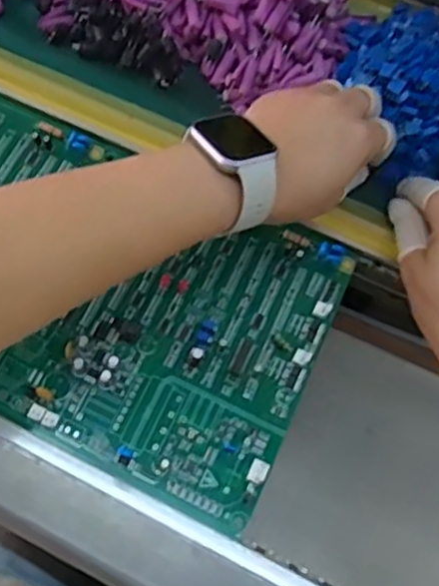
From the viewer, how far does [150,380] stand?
1.368 ft

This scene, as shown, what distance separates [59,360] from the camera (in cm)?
41.5

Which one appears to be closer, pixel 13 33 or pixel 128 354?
pixel 128 354

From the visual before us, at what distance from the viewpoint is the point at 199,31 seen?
47.8 centimetres

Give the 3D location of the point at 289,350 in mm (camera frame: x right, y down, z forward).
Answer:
(41, 34, 431)

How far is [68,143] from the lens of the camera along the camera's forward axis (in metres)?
0.46

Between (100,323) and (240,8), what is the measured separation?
23.3 centimetres

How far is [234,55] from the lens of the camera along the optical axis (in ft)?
1.56

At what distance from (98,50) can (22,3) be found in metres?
0.07

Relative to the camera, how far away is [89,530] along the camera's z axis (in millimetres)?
378

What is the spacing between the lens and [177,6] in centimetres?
47.9

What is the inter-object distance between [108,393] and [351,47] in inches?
11.48

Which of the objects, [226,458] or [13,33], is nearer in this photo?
[226,458]

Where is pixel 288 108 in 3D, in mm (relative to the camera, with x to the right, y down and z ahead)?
(39, -105, 400)

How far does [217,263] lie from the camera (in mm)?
446

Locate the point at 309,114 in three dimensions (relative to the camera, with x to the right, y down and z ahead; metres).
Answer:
(0.050, -0.101, 0.399)

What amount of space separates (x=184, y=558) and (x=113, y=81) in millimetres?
307

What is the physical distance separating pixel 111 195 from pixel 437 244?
18.3 cm

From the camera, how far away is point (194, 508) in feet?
1.30

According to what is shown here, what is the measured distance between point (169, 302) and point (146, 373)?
0.05m

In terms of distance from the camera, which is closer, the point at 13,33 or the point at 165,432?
the point at 165,432
